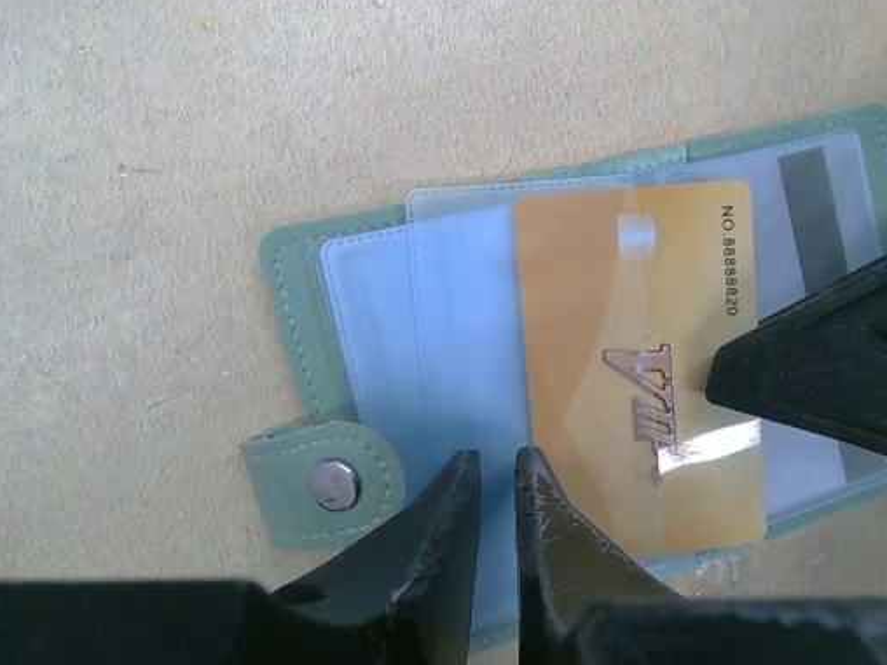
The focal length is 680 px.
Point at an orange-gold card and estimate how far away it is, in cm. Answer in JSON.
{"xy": [636, 278], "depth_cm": 15.5}
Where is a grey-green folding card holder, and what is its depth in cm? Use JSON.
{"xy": [348, 278], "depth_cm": 14.3}
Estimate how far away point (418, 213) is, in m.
0.148
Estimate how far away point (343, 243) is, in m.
0.142
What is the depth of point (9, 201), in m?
0.129
